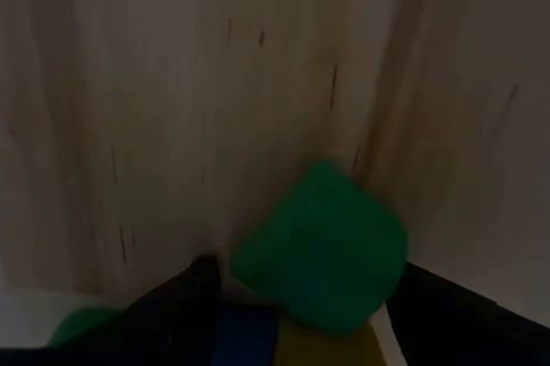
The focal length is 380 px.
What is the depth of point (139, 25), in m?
0.074
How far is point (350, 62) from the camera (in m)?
0.078
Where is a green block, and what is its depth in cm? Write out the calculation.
Position in the image: (320, 247)
Edge pixels: (271, 211), (384, 299)
Span in the image = √((384 − 271)² + (299 − 211)²) = 143 px
Real span ≈ 3.3 cm
Depth = focal length × real span / span in the image = 380 × 3.3 / 143 = 8.8 cm
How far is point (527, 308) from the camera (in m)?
0.110
